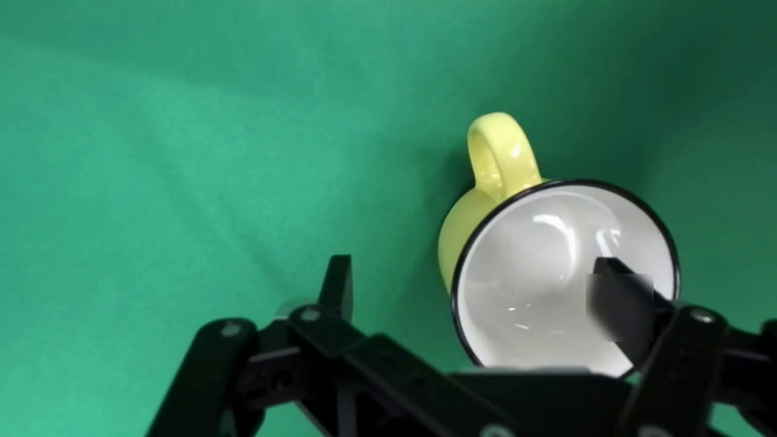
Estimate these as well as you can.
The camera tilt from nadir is 11 degrees.
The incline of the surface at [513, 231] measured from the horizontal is 8 degrees.
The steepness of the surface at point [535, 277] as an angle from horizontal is 14 degrees.
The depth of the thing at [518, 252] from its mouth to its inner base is 3.0 inches.
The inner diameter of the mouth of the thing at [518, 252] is 3.3 inches.
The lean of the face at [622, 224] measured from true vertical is 2 degrees.
